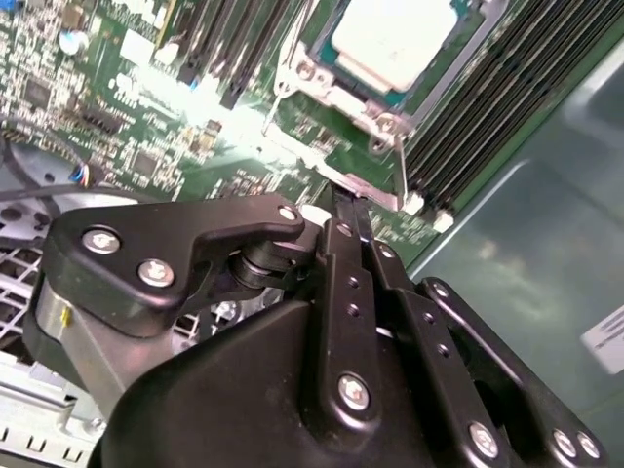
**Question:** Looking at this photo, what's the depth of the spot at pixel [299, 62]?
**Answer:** 17.6 cm

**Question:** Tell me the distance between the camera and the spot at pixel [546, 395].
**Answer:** 9.1 cm

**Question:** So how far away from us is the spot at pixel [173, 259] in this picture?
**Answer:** 7.5 cm

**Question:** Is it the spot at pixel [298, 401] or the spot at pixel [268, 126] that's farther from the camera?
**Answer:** the spot at pixel [268, 126]

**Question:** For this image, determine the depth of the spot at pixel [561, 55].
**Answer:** 17.5 cm

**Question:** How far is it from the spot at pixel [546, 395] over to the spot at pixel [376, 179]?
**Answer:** 13.8 cm

